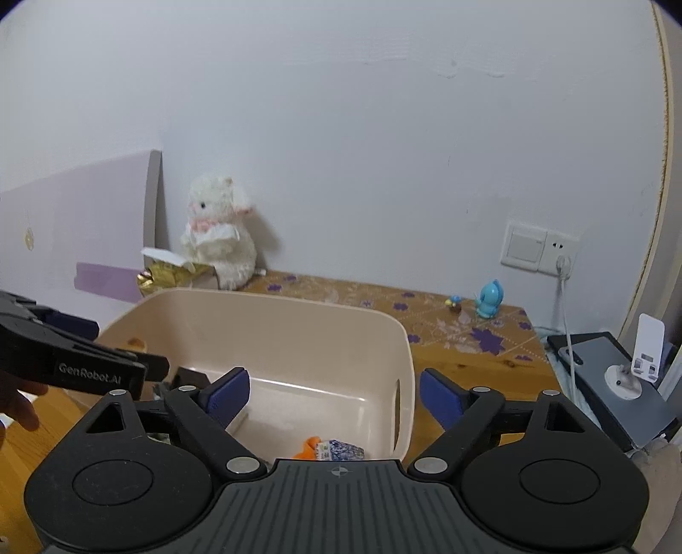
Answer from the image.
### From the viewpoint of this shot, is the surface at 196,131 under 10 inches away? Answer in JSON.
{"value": false}

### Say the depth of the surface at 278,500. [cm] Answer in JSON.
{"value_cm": 4.7}

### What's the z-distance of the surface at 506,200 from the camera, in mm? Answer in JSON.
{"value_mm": 529}

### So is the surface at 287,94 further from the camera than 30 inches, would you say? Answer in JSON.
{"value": false}

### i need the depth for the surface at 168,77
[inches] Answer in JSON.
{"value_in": 21.1}

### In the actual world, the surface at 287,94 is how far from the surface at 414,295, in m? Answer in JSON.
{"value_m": 0.478}

